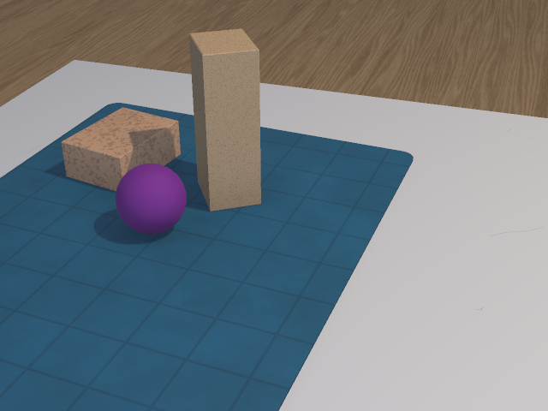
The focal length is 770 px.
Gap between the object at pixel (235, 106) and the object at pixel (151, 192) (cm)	2.3
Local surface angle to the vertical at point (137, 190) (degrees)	42
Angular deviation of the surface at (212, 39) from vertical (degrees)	90
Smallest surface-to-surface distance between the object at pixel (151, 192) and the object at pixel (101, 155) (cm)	3.7
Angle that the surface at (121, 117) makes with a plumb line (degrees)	90
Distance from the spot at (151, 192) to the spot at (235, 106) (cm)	9.7
